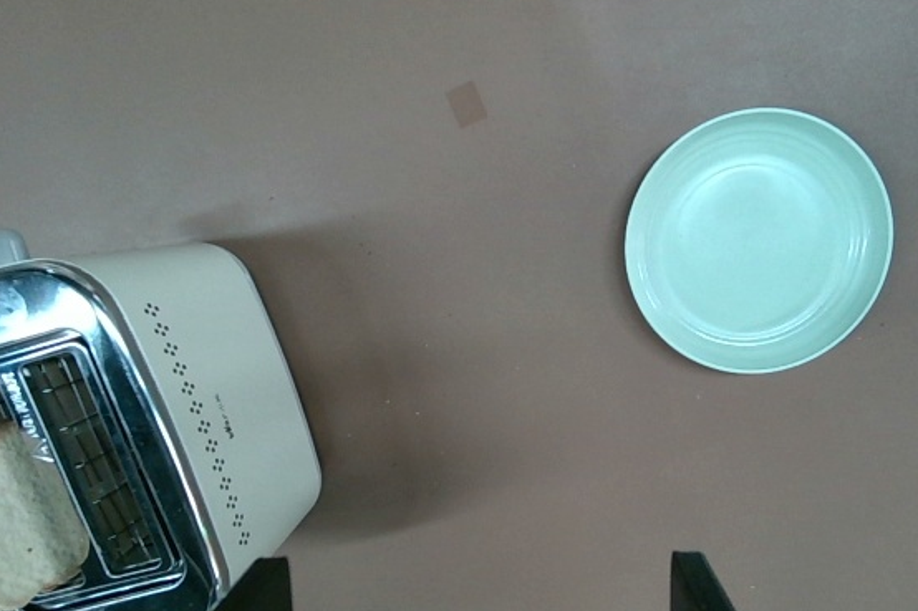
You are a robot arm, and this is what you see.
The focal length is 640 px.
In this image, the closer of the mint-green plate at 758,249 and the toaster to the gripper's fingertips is the toaster.
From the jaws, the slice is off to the left as seen in the photo.
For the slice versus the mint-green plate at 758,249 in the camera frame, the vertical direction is down.
